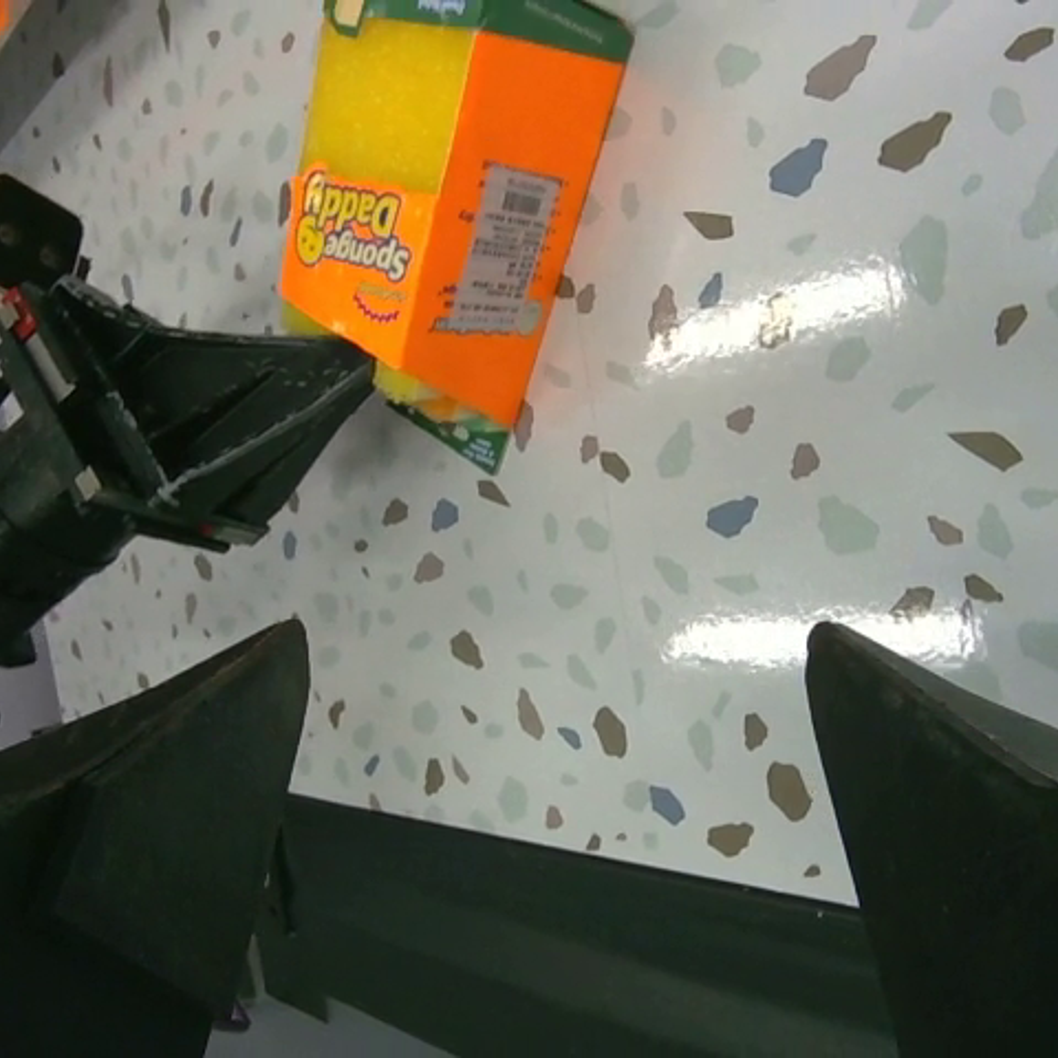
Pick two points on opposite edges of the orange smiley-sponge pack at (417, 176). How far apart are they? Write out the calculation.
True size ≈ 9.1 cm
Edge pixels: (305, 142), (575, 224)
Apparent size = √((575 - 305)² + (224 - 142)²) = 282 px
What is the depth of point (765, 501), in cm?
26.3
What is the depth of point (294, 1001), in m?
0.49
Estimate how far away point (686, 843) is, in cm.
30.2
